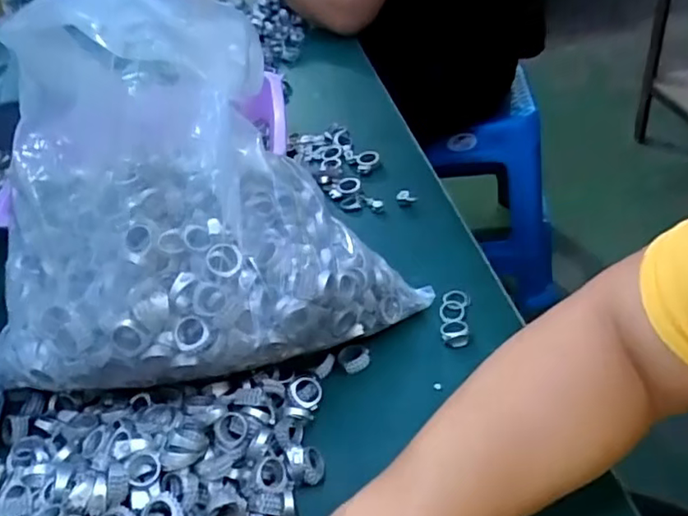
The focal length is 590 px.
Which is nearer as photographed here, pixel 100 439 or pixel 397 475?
pixel 397 475

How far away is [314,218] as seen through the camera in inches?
18.01

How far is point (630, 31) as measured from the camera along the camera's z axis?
5.432 feet

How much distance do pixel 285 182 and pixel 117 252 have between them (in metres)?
0.136

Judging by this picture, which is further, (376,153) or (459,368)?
(376,153)

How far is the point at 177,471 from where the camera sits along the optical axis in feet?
1.214

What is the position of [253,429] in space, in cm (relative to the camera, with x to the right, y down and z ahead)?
(-6.2, 11.6, 40.3)

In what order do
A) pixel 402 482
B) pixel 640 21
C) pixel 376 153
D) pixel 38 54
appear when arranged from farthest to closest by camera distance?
1. pixel 640 21
2. pixel 376 153
3. pixel 38 54
4. pixel 402 482

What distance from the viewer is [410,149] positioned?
669 mm

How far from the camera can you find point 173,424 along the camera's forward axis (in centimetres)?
40.7

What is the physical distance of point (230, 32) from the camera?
14.70 inches

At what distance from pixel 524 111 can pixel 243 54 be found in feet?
2.758

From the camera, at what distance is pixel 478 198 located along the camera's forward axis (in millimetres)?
1544

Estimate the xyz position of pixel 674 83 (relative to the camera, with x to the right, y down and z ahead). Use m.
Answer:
(0.775, -0.410, 1.375)

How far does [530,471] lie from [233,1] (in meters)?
0.923

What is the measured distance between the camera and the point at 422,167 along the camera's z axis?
63.6 cm

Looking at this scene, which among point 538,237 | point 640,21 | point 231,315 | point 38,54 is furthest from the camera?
point 640,21

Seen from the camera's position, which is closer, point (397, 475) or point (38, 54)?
point (397, 475)

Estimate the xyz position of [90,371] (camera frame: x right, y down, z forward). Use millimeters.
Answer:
(-169, 76, 391)

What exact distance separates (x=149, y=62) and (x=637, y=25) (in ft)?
5.543

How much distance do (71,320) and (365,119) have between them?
17.22 inches

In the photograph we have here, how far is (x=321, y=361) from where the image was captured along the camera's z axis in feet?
1.544

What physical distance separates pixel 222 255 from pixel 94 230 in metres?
0.110
